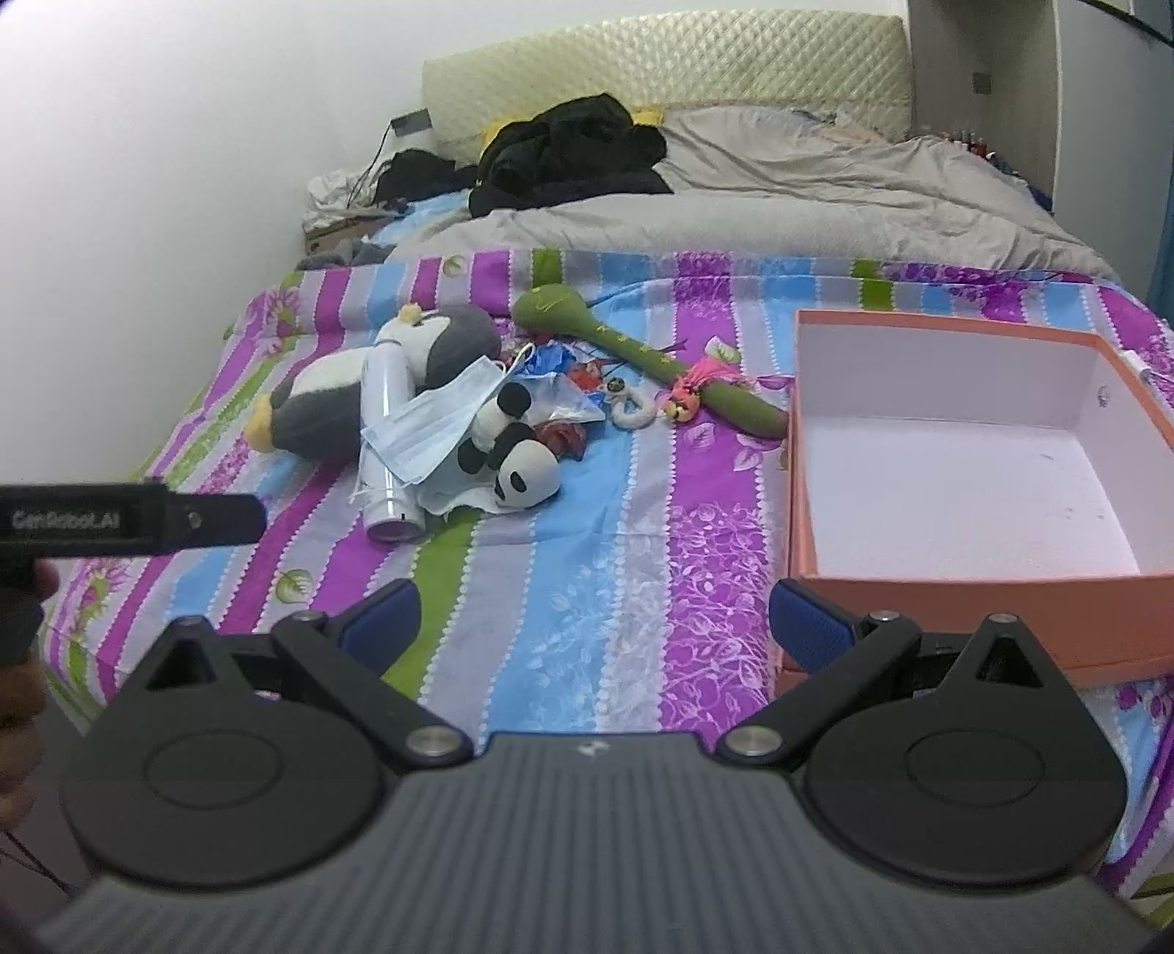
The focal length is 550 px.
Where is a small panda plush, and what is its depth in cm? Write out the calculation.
Pixel: (499, 442)
Edge pixels: (484, 405), (526, 507)
Span in pixels = sqrt((526 - 484)^2 + (507 - 405)^2) = 110 px
Actual span ≈ 10.1 cm
Distance from the camera = focal length * actual span / span in pixels = 550 * 10.1 / 110 = 50.5 cm
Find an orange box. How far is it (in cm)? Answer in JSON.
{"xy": [976, 468], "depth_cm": 41.6}
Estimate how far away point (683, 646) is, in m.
0.346
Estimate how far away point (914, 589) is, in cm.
22.3
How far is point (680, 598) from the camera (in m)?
0.380
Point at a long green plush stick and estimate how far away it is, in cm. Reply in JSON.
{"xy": [552, 310], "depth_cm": 71.3}
